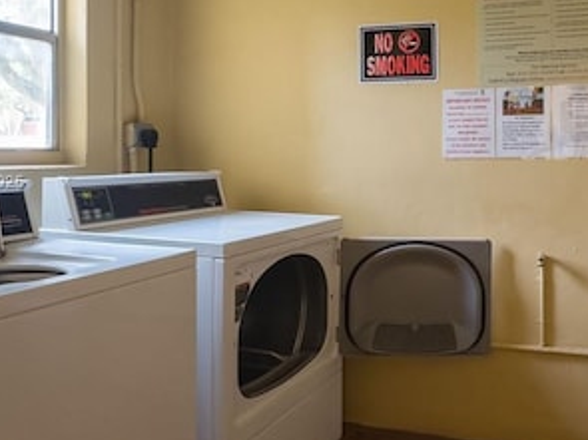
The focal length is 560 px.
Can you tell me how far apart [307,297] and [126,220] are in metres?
0.69

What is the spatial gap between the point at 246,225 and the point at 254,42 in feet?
3.24

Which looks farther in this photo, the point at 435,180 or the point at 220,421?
the point at 435,180

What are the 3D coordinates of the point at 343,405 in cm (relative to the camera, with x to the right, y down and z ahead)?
(24, 79, 246)

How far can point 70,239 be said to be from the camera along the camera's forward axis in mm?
1821

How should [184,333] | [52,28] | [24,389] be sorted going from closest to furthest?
[24,389]
[184,333]
[52,28]

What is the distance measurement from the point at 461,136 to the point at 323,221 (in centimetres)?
65

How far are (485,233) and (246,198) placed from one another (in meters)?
1.08

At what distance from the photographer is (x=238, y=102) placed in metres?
2.60

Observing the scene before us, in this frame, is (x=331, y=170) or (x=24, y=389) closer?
(x=24, y=389)

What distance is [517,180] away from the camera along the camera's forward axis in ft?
6.74

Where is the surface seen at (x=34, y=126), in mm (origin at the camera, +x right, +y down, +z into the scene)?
(-957, -372, 2380)

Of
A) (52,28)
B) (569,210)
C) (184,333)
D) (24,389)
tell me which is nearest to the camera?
(24,389)

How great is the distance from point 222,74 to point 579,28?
1551mm

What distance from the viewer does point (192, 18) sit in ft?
8.75

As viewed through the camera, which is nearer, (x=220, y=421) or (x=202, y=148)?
(x=220, y=421)

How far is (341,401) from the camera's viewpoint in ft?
7.83

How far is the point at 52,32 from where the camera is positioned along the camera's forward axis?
94.3 inches

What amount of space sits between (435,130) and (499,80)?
1.05 feet

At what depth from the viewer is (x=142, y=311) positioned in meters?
1.40

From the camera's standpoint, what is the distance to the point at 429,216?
7.29 ft

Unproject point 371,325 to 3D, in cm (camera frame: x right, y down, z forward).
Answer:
(33, 43, 230)

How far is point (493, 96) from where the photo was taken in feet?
6.75
